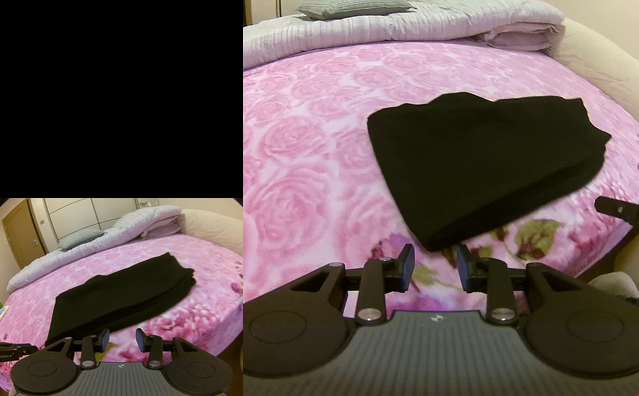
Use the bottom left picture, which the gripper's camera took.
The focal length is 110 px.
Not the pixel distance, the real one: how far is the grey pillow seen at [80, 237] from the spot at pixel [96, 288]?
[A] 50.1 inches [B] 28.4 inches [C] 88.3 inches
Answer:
B
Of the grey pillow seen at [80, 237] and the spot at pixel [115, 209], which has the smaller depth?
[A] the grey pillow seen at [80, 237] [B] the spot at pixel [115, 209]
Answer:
A
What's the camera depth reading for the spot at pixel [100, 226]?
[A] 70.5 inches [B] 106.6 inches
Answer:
A
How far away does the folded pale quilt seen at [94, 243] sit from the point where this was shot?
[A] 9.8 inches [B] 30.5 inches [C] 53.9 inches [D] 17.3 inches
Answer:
B
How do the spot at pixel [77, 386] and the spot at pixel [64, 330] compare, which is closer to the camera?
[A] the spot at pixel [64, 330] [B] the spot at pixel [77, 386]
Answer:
B
